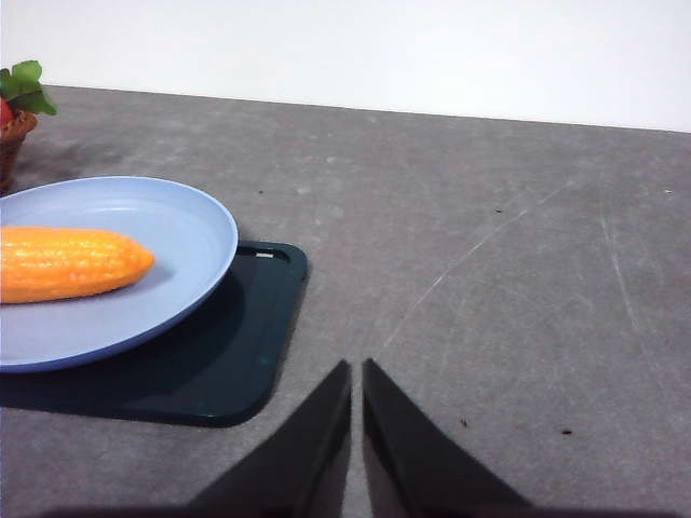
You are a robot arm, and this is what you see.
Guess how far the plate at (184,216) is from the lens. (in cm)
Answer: The plate at (184,216) has a depth from the camera of 37.9 cm.
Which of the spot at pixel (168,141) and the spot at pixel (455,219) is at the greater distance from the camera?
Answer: When the spot at pixel (168,141) and the spot at pixel (455,219) are compared by camera distance, the farther is the spot at pixel (168,141).
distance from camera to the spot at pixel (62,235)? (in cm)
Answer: The depth at the spot at pixel (62,235) is 29.7 cm.
